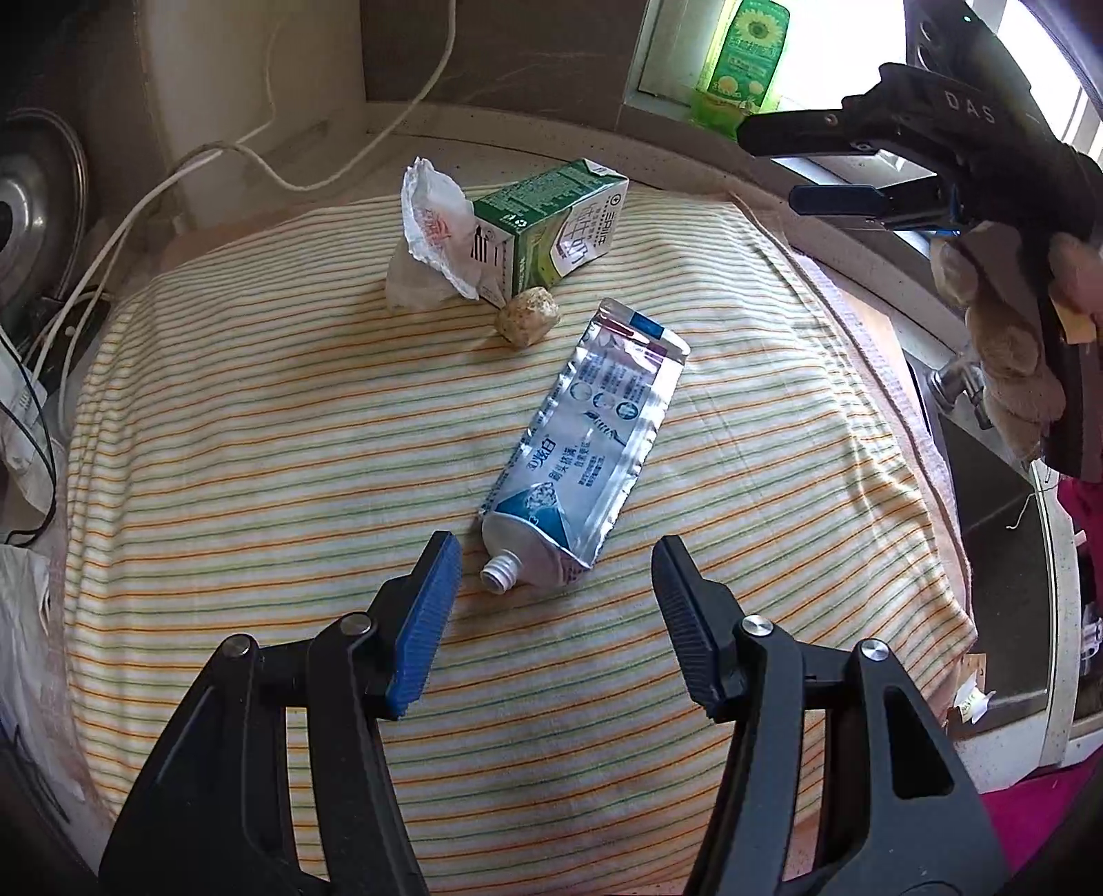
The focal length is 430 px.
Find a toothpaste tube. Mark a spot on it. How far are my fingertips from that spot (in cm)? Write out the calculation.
Where the fingertips would meet: at (552, 547), depth ≈ 13.1 cm
Toothpaste tube: at (549, 511), depth ≈ 16.9 cm
Ahead = object depth − fingertip depth = 16.9 − 13.1 = 3.8 cm
Right of the fingertips ≈ -0.1 cm
Down from the fingertips ≈ -0.5 cm
Total distance = √(ahead² + right² + down²) = √(3.8² + (-0.1)² + (-0.5)²) = 3.8 cm
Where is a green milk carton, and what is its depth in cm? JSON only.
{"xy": [553, 222], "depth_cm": 20.9}
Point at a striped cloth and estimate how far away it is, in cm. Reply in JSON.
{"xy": [274, 443], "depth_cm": 18.1}
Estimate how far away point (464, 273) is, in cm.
21.1
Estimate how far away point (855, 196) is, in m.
0.156
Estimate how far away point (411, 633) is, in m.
0.075
